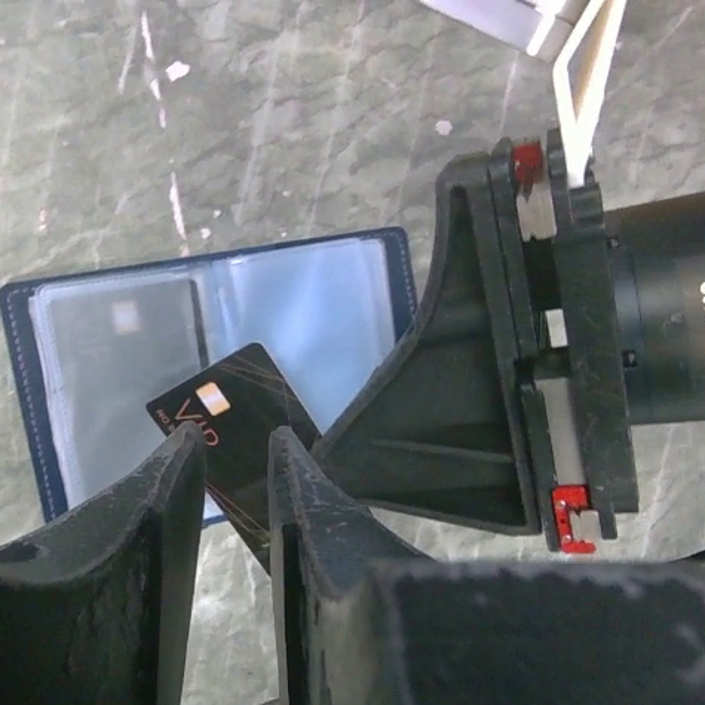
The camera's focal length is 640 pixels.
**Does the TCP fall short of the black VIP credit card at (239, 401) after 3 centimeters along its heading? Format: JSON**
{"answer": true}

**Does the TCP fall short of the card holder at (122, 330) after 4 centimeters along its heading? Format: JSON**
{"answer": true}

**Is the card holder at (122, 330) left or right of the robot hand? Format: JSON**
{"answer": "left"}

